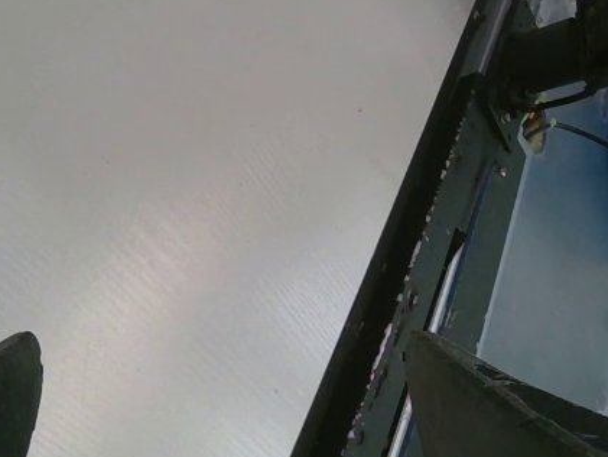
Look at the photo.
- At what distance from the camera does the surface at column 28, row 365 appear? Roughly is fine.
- Around 13 centimeters.
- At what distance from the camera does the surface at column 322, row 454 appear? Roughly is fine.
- Around 38 centimeters.
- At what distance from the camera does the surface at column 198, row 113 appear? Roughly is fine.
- Around 33 centimeters.
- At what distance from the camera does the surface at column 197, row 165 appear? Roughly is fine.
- Around 33 centimeters.
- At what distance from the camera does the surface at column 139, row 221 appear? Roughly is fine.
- Around 29 centimeters.
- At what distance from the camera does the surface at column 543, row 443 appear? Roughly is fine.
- Around 9 centimeters.
